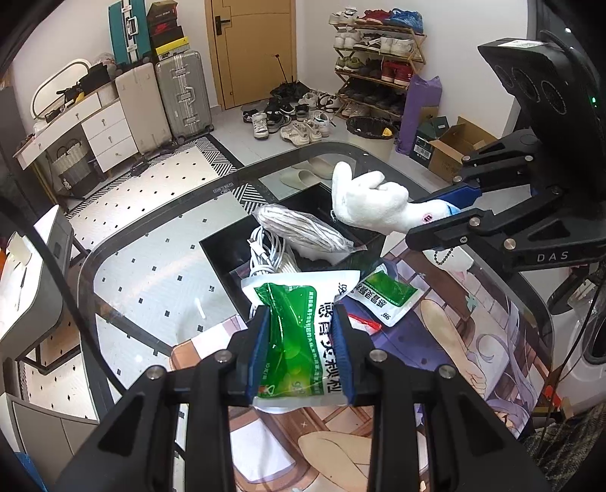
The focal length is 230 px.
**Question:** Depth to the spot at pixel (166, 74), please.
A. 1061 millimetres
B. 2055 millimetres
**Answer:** A.

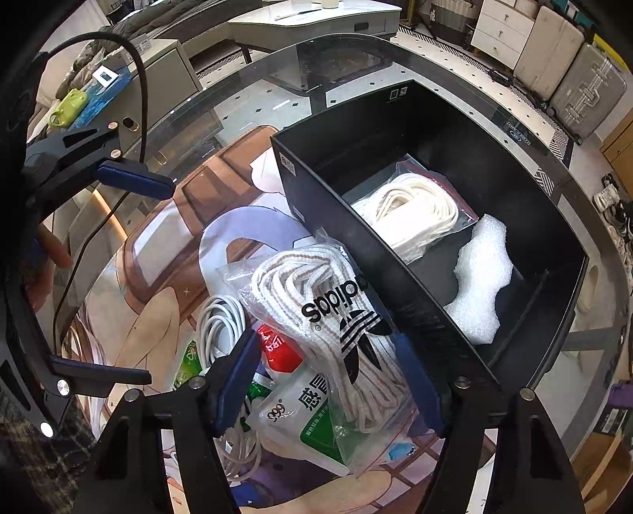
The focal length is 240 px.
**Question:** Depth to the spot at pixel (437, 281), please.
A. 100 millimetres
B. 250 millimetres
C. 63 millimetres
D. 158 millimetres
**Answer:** D.

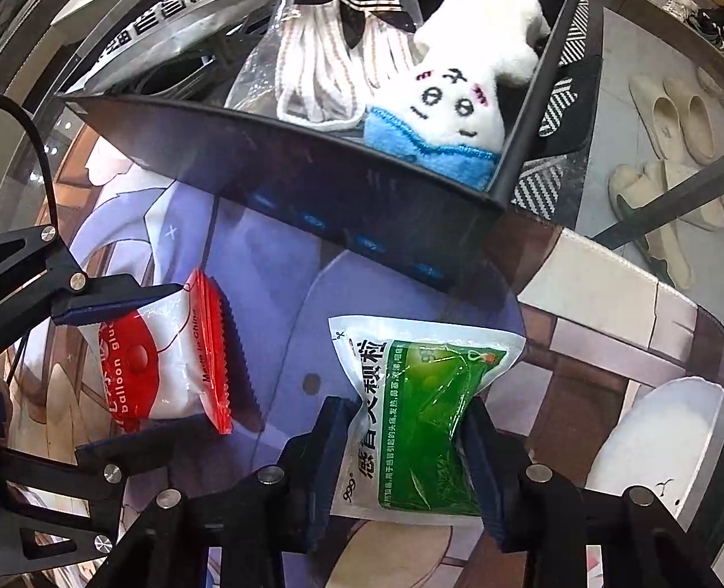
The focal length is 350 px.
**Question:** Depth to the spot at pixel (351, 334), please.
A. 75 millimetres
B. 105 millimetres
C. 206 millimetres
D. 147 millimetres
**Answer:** B.

